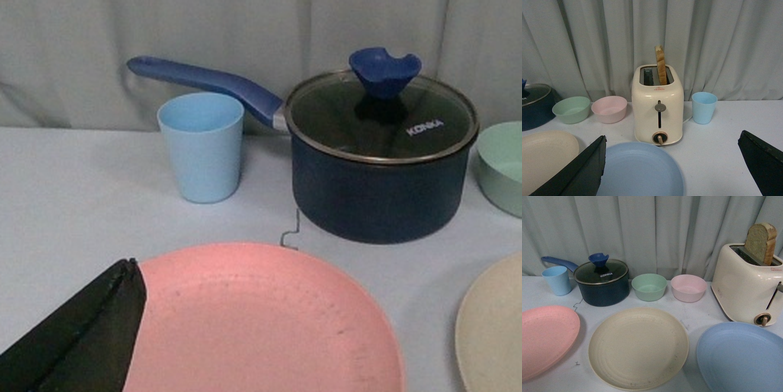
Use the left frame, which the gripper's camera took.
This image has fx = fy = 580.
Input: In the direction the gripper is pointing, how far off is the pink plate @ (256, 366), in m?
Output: 0.181 m
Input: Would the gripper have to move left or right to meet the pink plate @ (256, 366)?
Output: left
